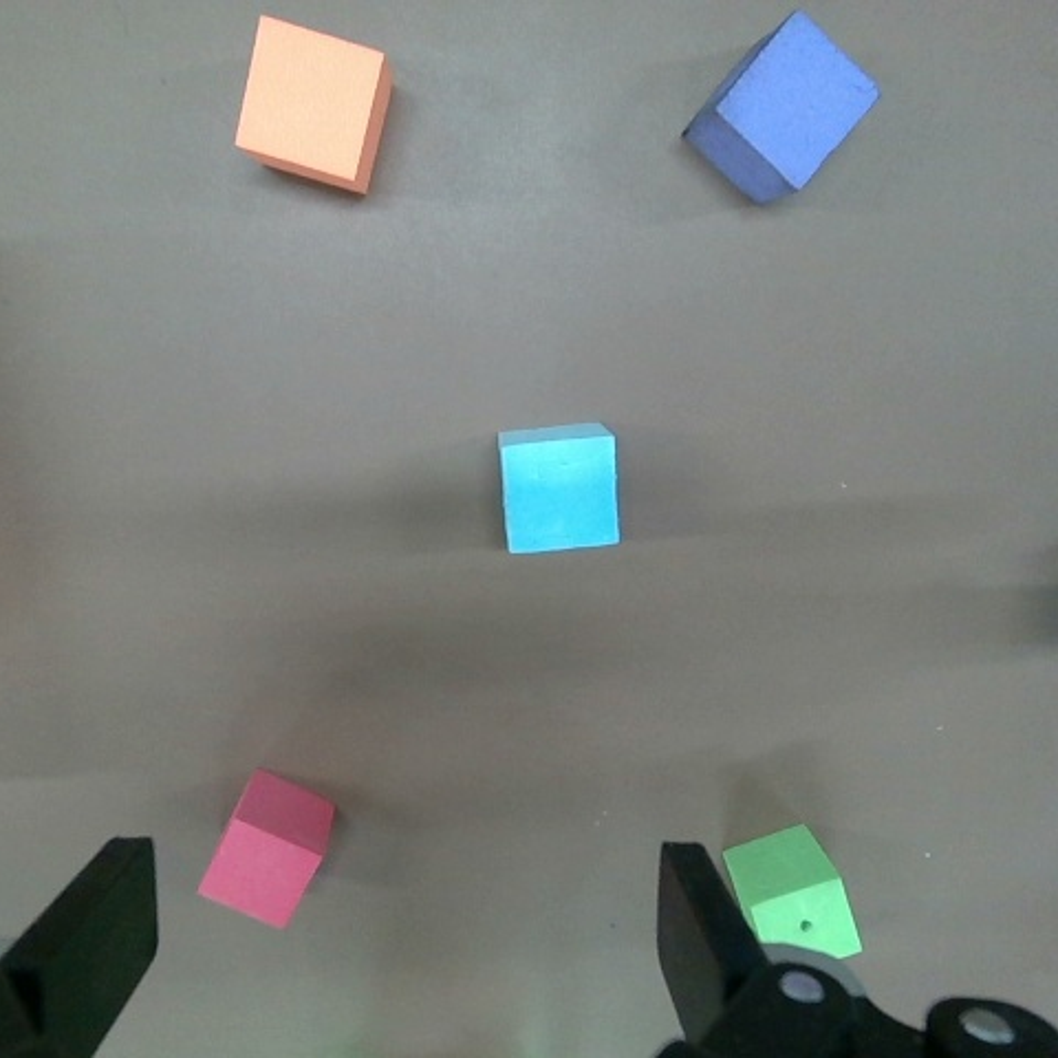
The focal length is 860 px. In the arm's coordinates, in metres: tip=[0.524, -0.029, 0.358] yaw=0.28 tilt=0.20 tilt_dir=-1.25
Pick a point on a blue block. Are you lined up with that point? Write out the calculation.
Blue block: pixel (794, 98)
Where the gripper would land: (442, 470)
Offset right in the picture: about 0.176 m
Offset up in the picture: about 0.193 m
Picture right, in the arm's axes = (cos(yaw), sin(yaw)) = (cos(0.28), sin(0.28)) = (0.961, 0.276)
Picture up, in the arm's axes = (-sin(yaw), cos(yaw)) = (-0.276, 0.961)
Move = offset right * picture right + offset up * picture up = 0.176 * (0.961, 0.276) + 0.193 * (-0.276, 0.961) = (0.116, 0.234) m
New position = tip + move = (0.524, -0.029) + (0.116, 0.234) = (0.640, 0.205) m
Distance to move = sqrt(0.116^2 + 0.234^2) = 0.261 m
Lined up (within 0.02 m)? 0.261 >= 0.02, so no
